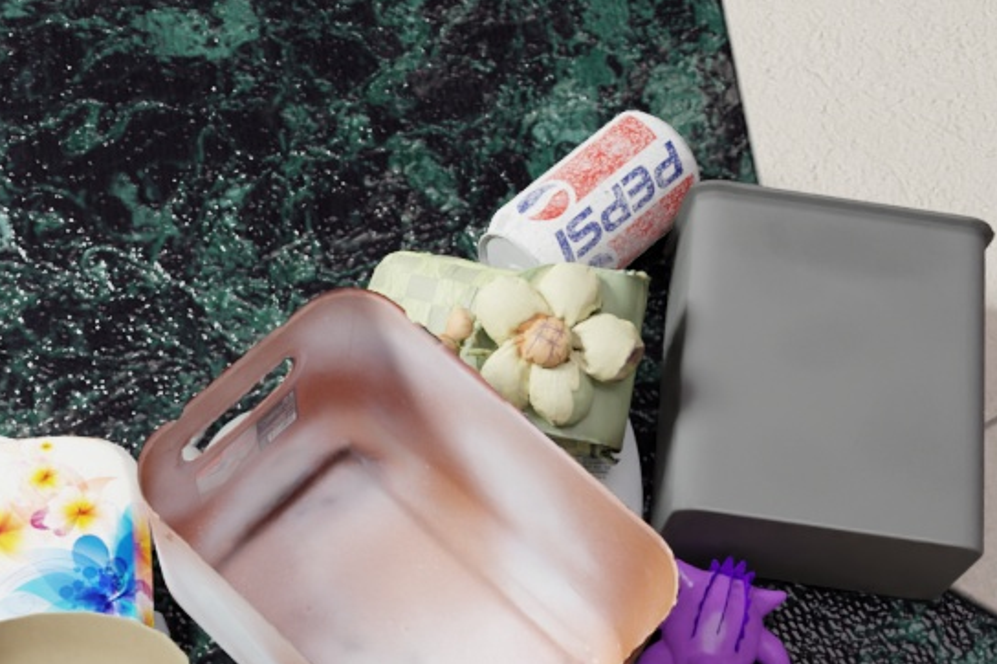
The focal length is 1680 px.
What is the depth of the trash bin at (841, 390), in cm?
102.5
